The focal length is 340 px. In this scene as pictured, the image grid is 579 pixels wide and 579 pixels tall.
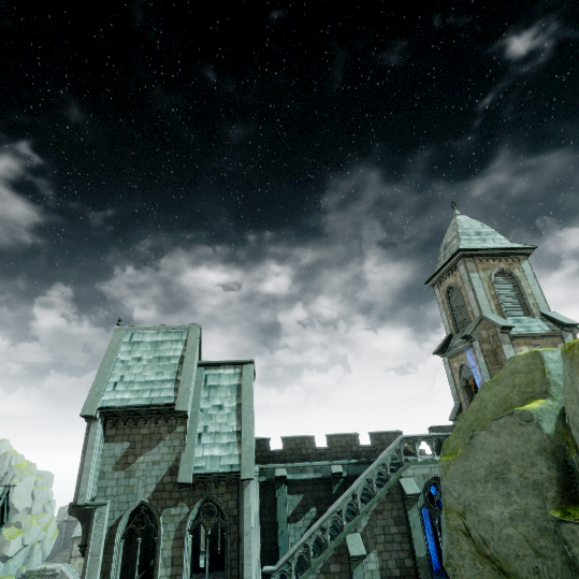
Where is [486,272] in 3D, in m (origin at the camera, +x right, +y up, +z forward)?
(13.91, 1.21, 25.23)

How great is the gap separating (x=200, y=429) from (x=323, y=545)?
842cm

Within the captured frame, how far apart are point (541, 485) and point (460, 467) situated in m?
1.92

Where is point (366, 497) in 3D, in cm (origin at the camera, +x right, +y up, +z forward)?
(406, -1121, 1902)

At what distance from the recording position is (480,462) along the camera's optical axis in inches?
351

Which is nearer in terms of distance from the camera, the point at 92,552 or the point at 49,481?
the point at 92,552

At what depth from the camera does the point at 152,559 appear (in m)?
23.3

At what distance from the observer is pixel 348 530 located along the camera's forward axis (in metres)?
17.4

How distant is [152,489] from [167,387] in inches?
192

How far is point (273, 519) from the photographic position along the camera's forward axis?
1962cm

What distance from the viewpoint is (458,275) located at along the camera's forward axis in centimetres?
2638

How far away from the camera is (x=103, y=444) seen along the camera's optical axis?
17.6m

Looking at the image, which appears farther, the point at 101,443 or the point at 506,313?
the point at 506,313

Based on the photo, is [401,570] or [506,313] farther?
[506,313]

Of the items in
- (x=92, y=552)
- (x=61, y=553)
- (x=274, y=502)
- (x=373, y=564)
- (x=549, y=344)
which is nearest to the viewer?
(x=92, y=552)

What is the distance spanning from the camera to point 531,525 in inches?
300

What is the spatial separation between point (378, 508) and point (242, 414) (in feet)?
27.7

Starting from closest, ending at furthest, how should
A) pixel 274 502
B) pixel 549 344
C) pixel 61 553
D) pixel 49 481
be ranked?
pixel 274 502
pixel 549 344
pixel 61 553
pixel 49 481

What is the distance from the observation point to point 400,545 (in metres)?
17.6

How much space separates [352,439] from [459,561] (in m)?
17.2

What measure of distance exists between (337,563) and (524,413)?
539 inches

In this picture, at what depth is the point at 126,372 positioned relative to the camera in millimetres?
19727

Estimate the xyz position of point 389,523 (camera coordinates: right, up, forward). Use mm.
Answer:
(4931, -11775, 17873)
